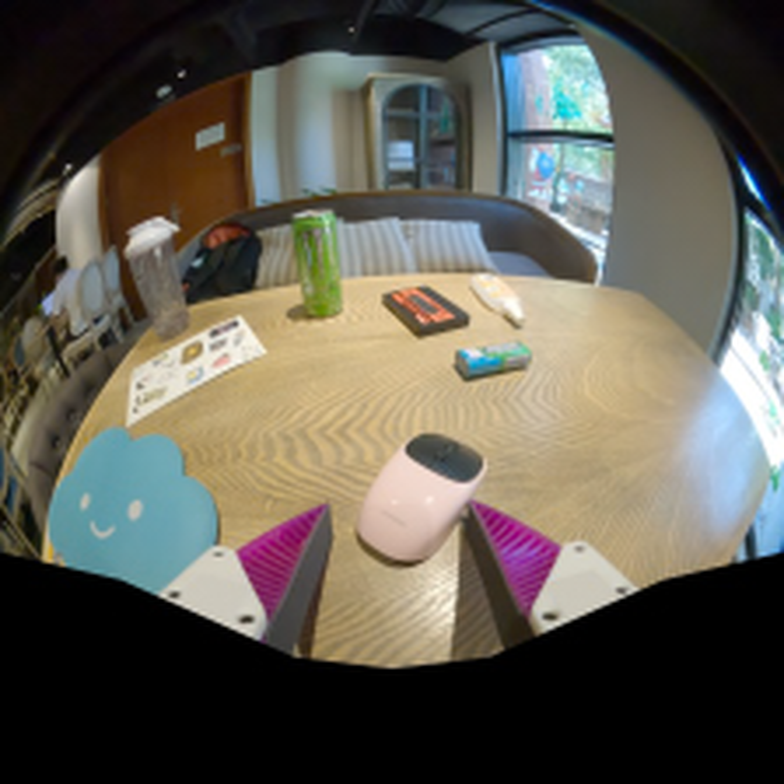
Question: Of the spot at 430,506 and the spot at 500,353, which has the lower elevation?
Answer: The spot at 500,353.

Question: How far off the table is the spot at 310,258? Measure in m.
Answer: Roughly 0.092 m.

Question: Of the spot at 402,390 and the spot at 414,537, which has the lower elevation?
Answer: The spot at 402,390.

